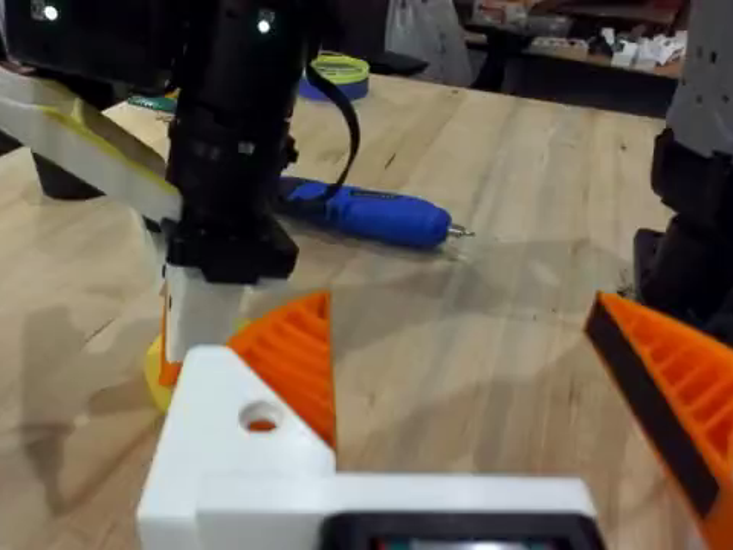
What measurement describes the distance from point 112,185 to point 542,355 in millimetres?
322

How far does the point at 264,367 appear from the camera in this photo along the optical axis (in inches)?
6.01

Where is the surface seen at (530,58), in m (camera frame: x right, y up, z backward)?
(0.534, 0.706, -1.863)

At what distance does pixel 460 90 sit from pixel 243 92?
775 mm

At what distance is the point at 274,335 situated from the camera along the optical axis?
16.5cm

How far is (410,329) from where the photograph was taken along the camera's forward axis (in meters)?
0.440

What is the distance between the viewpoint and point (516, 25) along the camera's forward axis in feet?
5.980

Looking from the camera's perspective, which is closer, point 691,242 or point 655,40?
point 691,242

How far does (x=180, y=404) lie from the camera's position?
130mm

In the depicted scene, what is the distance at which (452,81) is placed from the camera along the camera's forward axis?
5.506 feet

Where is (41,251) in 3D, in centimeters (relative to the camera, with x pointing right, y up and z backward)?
(-29.8, 2.2, -49.3)

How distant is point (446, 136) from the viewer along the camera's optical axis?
0.775m

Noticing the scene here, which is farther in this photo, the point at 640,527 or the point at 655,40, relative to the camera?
the point at 655,40

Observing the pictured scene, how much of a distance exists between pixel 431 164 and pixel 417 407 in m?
0.399

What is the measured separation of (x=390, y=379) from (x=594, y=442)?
13.6cm

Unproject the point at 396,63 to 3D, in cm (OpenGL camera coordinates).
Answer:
(7.3, 52.4, -139.3)

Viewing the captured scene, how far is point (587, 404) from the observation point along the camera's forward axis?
0.389 meters

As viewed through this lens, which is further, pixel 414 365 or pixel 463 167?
pixel 463 167

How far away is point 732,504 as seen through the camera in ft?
0.452

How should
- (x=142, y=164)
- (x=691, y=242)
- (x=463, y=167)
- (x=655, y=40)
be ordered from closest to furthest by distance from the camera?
(x=142, y=164), (x=691, y=242), (x=463, y=167), (x=655, y=40)

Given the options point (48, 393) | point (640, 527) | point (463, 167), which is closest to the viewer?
point (640, 527)

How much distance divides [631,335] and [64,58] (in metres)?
0.240

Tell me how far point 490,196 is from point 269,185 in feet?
1.356
